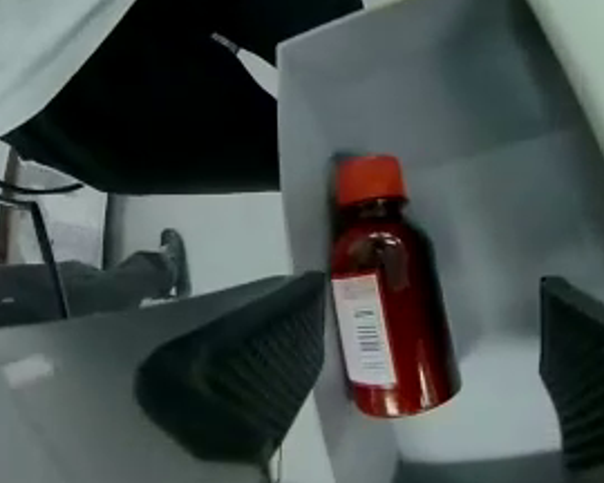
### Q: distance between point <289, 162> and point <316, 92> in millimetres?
50

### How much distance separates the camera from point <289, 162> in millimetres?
155

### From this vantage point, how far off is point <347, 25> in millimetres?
136

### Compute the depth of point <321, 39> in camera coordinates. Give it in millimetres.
146

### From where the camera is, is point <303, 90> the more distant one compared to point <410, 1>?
Yes.

